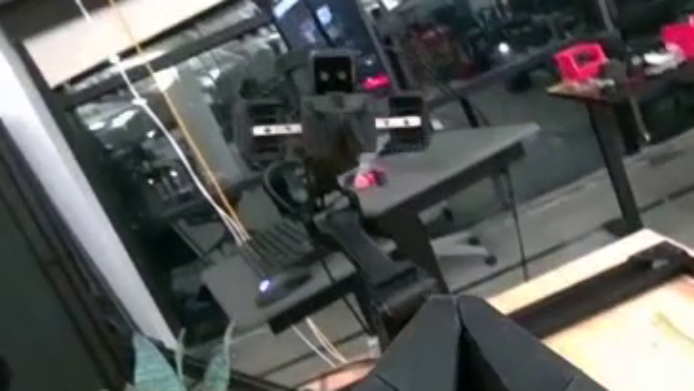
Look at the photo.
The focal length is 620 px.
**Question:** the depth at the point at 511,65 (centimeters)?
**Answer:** 374.6 cm, roughly.

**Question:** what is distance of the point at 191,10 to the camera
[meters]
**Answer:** Roughly 3.694 m.

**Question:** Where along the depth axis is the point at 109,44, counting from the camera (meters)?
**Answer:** The point at 109,44 sits about 3.687 m away.

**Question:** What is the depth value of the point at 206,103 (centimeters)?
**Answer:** It's roughly 383.3 cm from the lens.

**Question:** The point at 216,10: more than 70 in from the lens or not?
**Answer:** yes

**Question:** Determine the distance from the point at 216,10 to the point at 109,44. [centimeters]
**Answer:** I'd say 63.3 cm.

